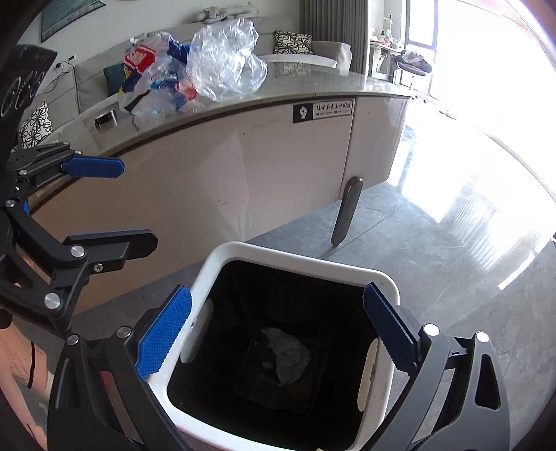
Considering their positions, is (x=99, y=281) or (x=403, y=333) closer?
(x=403, y=333)

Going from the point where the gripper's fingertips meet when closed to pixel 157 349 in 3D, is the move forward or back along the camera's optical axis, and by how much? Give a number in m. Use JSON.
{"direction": "back", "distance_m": 0.061}

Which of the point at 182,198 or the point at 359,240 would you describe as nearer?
the point at 182,198

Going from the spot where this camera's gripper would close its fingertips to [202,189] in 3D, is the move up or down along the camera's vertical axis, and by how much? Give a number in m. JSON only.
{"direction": "up", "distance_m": 0.086}

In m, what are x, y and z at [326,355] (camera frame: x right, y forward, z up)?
(0.096, 0.361, -0.254)

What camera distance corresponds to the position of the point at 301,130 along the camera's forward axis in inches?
11.07

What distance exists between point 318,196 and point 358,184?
0.327ft

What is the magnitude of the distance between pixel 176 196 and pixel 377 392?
30.3cm

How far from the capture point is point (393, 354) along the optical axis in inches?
2.68

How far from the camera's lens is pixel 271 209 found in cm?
36.3

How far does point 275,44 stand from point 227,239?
7.143 ft

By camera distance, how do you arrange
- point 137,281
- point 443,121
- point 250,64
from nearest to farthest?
point 250,64, point 137,281, point 443,121

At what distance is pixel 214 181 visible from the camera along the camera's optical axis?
0.878ft

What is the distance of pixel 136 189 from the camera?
20.9cm

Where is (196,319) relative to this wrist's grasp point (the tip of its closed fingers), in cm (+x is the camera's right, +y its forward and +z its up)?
(-8.1, 5.7, -5.5)

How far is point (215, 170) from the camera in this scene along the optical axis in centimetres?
25.7

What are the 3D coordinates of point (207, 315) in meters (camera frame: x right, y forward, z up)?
(-0.076, 0.210, -0.096)

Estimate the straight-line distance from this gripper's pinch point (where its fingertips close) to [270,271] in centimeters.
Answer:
9.4

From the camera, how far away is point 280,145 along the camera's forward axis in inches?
11.12

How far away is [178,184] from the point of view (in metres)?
0.240

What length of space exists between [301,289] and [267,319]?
0.154 metres

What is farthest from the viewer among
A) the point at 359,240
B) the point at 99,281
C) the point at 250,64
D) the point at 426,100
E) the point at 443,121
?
the point at 426,100

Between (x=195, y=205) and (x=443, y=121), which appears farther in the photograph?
(x=443, y=121)

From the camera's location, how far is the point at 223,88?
19.5 cm

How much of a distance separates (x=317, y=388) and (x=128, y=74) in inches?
22.57

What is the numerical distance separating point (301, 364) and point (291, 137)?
0.405 metres

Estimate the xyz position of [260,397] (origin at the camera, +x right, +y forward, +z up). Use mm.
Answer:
(-33, 315, -332)
